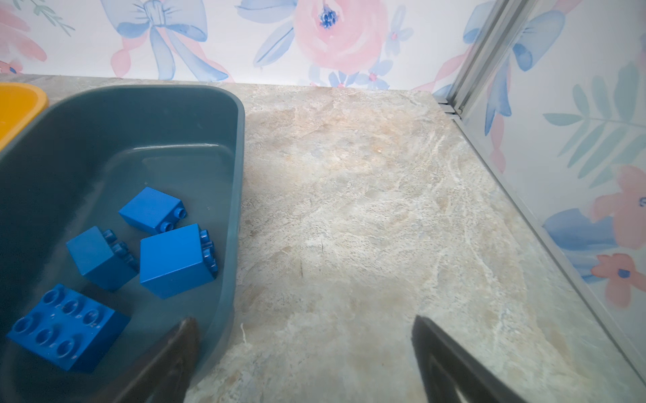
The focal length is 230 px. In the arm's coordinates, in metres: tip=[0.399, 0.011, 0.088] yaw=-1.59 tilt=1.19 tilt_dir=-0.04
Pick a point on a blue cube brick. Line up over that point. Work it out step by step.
Blue cube brick: pixel (70, 329)
Going straight down, the gripper lands at: (297, 361)
Gap right in the image ~ -0.138 m
Gap up in the image ~ 0.012 m
Image right, in the arm's axes = (cos(yaw), sin(yaw)) = (cos(-1.59), sin(-1.59)) = (-0.019, -1.000)
Image up, in the arm's axes = (-sin(yaw), cos(yaw)) = (1.000, -0.019)
Move = gap right * image right + gap up * image up = -0.138 * (-0.019, -1.000) + 0.012 * (1.000, -0.019) = (0.015, 0.138) m
Goal = tip + move = (0.399, 0.011) + (0.015, 0.138) = (0.414, 0.149) m
Length of the move = sqrt(0.015**2 + 0.138**2) = 0.139 m
Already lined up (within 0.02 m)? 0.139 >= 0.02, so no
